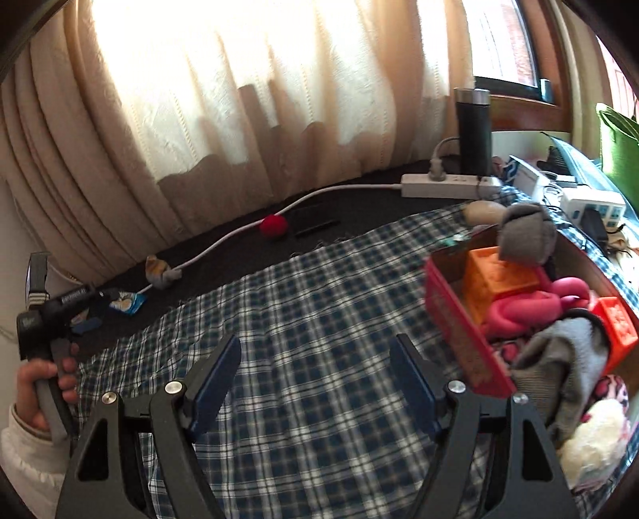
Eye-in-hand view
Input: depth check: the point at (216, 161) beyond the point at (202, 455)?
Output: yes
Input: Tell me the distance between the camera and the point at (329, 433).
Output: 6.4 inches
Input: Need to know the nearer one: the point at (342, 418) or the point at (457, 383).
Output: the point at (457, 383)
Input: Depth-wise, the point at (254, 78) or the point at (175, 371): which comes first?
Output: the point at (175, 371)
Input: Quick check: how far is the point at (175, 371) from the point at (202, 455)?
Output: 4.5 inches
